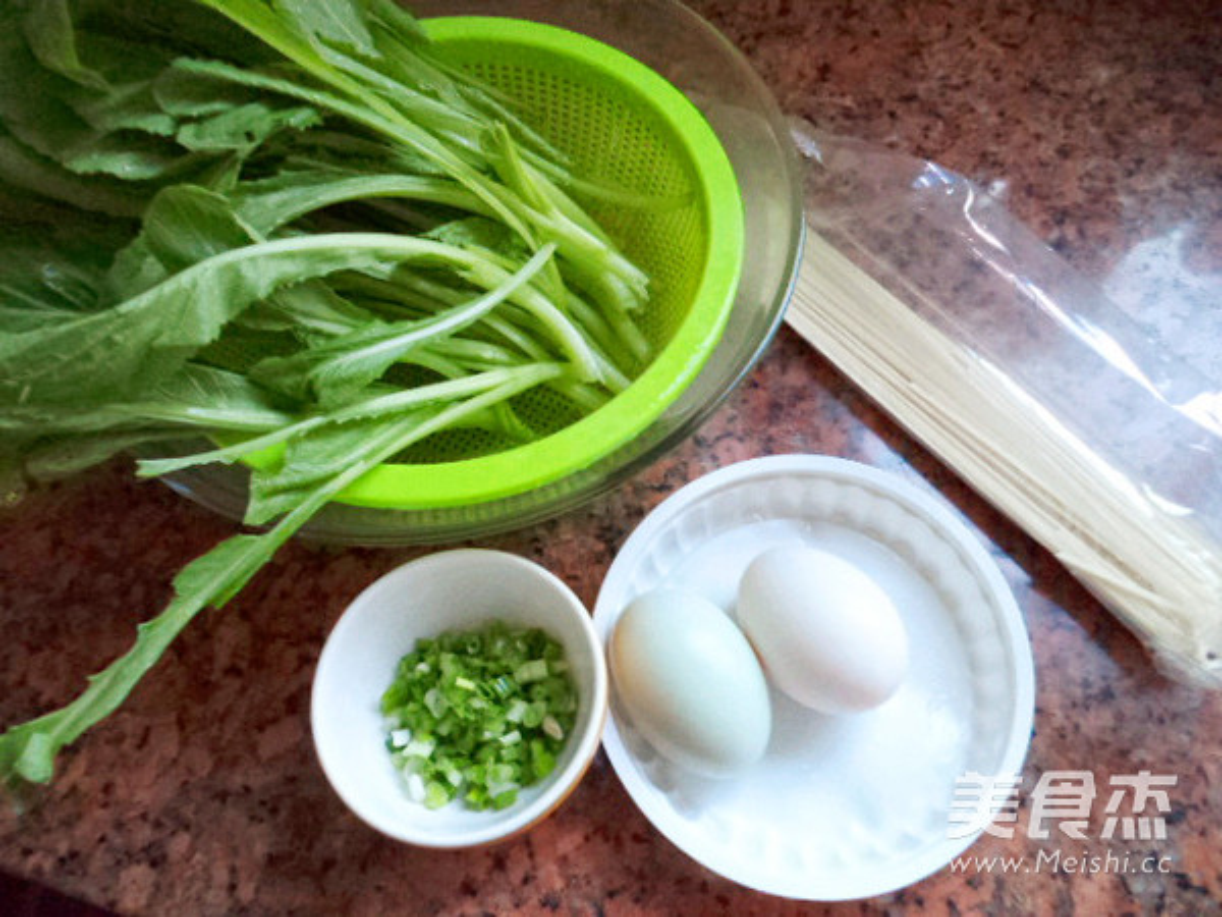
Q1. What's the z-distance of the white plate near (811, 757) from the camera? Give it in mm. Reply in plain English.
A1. As far as I can tell, the white plate near (811, 757) is 411 mm from the camera.

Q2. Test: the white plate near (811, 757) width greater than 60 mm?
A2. yes

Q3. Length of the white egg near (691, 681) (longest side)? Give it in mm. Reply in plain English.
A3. The maximum extent of the white egg near (691, 681) is roughly 63 mm.

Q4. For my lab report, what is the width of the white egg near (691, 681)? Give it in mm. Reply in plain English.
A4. In reality, the white egg near (691, 681) is 44 mm wide.

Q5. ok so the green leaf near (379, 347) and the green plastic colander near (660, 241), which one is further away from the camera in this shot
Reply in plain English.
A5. Comparing the green plastic colander near (660, 241) and the green leaf near (379, 347), the more distant object is the green plastic colander.

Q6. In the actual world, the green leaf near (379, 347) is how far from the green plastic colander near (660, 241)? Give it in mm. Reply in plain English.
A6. The 3D distance between the green leaf near (379, 347) and the green plastic colander near (660, 241) comes to 138 mm.

